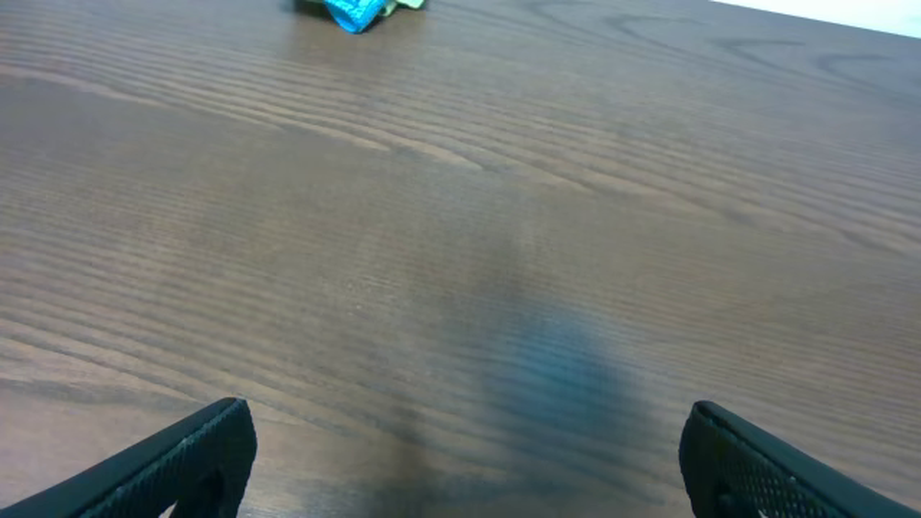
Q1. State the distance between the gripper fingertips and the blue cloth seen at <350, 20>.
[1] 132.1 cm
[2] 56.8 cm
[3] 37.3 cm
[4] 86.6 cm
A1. 3

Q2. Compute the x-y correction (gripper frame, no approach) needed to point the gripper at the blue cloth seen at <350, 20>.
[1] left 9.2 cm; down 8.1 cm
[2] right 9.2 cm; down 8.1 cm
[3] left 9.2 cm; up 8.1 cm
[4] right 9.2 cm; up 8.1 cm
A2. 3

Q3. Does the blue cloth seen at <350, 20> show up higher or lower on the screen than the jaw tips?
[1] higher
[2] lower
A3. 1

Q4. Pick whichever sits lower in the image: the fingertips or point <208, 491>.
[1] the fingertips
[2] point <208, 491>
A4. 2

